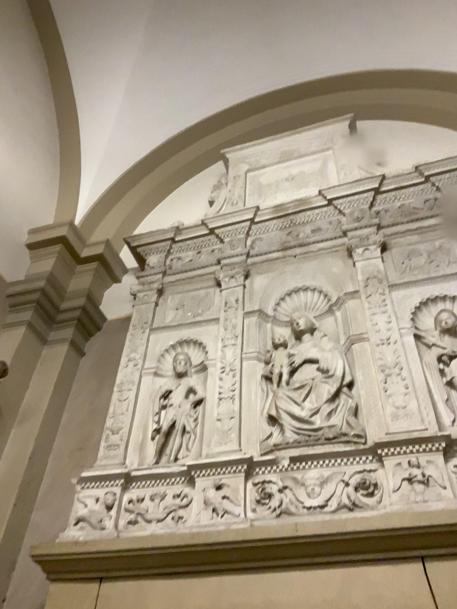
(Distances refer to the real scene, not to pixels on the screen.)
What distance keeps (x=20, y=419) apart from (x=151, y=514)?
1.07 meters

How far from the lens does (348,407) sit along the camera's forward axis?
7.45ft

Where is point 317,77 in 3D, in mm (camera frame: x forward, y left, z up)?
(4248, -732, 1879)

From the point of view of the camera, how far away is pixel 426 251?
2800 mm

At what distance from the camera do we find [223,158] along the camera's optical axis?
161 inches

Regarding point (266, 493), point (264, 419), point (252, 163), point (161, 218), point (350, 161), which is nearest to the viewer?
point (266, 493)

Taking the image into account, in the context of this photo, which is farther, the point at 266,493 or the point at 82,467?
the point at 82,467

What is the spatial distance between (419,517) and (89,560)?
4.07 ft

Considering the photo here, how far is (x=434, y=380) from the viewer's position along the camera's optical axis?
226cm

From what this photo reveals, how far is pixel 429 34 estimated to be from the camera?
3722 mm

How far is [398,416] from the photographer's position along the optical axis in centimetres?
215

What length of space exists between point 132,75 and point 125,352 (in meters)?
2.52

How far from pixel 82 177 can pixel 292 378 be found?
8.40 ft

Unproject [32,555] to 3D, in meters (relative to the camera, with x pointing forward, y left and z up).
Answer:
(2.14, 0.81, -1.04)

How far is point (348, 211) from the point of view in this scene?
314cm

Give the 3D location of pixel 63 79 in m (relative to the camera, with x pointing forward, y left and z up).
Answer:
(4.18, 1.34, 1.83)

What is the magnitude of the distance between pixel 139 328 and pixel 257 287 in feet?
2.40

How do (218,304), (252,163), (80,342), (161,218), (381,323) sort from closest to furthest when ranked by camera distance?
(381,323) < (218,304) < (80,342) < (252,163) < (161,218)

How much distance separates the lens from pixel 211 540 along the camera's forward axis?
1897 millimetres

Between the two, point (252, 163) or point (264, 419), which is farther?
point (252, 163)

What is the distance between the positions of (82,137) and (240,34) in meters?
1.55

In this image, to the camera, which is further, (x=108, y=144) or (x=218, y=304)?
(x=108, y=144)

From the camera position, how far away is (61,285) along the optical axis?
3.39 meters
